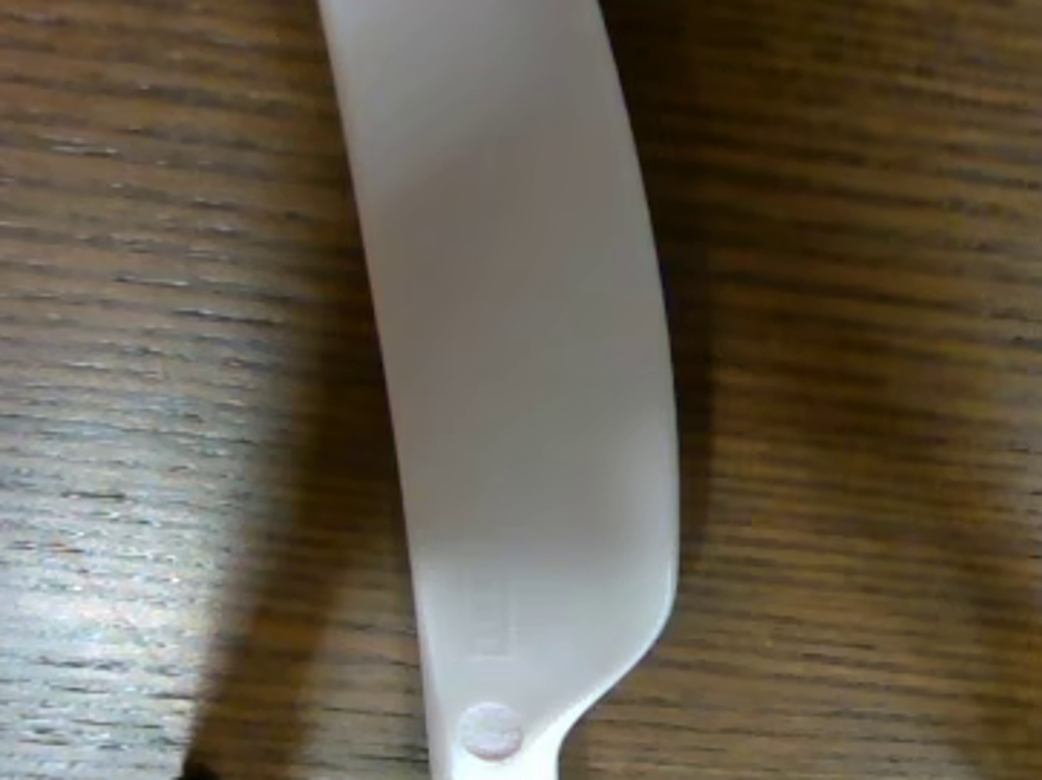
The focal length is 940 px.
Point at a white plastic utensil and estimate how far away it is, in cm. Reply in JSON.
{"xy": [490, 142], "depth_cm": 6.5}
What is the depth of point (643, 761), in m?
0.09
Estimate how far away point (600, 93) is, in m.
0.06
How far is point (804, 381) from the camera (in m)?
0.07
